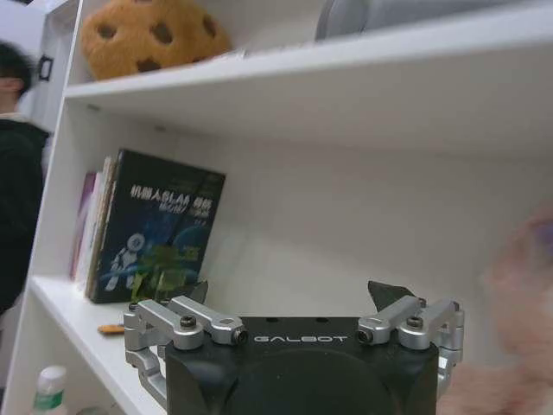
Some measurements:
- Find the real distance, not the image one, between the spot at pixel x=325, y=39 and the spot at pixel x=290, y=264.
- 339 mm
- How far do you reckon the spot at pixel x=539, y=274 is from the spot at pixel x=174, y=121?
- 540 mm
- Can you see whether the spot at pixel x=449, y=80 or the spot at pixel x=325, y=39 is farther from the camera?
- the spot at pixel x=325, y=39
